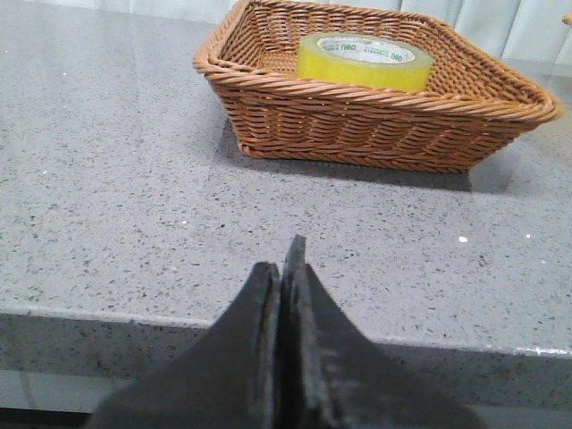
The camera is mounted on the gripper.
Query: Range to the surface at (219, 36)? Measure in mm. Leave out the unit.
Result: 347
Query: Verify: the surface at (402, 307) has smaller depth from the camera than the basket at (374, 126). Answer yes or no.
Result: yes
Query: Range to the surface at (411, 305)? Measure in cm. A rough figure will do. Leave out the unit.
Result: 20
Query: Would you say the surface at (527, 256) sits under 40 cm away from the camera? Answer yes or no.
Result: yes
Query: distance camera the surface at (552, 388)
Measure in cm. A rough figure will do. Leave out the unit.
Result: 20
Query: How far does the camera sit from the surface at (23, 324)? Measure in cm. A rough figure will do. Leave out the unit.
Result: 18
